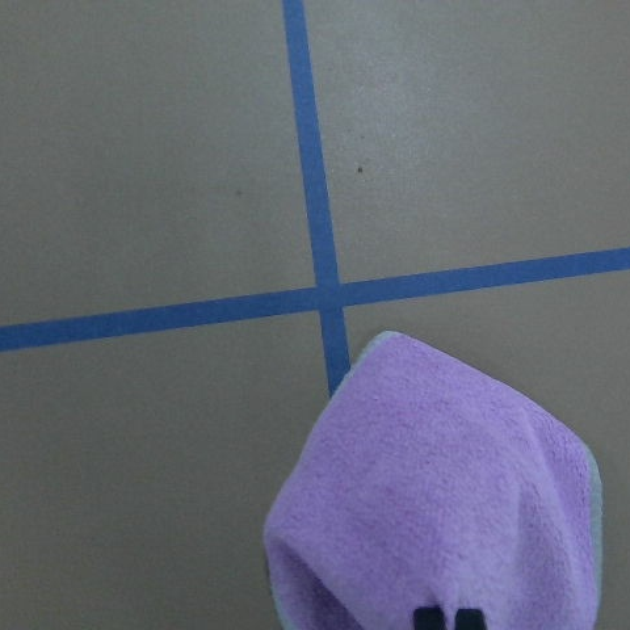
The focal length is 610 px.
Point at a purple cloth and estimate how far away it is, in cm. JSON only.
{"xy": [439, 491], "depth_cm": 19.1}
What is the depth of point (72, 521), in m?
0.231
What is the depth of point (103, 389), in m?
0.243
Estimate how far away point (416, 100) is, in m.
0.282
